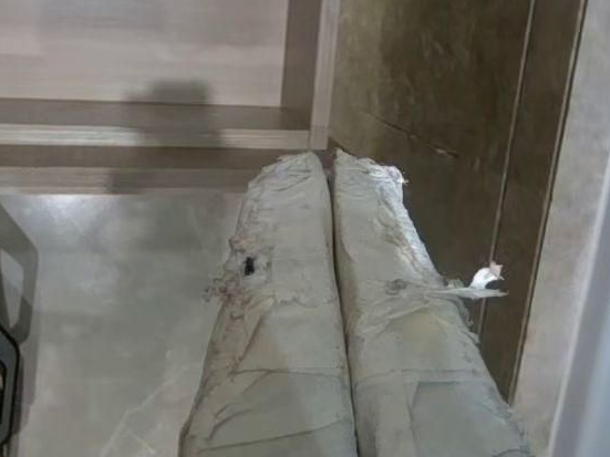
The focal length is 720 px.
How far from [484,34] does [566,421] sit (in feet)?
1.016

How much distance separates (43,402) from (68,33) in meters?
0.628

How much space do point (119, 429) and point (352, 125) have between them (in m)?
0.618

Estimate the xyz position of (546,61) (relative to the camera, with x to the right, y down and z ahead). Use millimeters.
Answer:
(167, -117, 501)

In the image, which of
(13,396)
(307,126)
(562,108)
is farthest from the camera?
(13,396)

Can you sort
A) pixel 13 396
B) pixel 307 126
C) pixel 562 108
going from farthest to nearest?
pixel 13 396 → pixel 307 126 → pixel 562 108

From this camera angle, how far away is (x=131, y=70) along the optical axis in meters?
0.697

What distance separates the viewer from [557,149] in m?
0.492

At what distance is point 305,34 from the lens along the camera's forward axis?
2.169 ft

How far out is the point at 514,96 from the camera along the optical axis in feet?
1.776

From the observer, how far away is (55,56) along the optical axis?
2.209 feet

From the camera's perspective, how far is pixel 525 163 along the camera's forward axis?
0.530m

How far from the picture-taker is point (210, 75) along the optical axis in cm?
72.0

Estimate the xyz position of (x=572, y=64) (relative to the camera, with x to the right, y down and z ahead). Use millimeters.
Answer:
(175, -108, 475)

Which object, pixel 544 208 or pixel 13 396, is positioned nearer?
pixel 544 208

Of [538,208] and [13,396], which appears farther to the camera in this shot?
[13,396]

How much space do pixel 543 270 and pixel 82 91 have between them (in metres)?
0.460

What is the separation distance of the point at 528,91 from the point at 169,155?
29.2 centimetres

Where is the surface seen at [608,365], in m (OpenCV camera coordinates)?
(0.216, 0.098, 0.522)

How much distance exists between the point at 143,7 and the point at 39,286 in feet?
1.632

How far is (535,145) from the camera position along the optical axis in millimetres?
517

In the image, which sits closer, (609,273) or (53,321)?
(609,273)

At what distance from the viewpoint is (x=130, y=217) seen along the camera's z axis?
100.6 centimetres
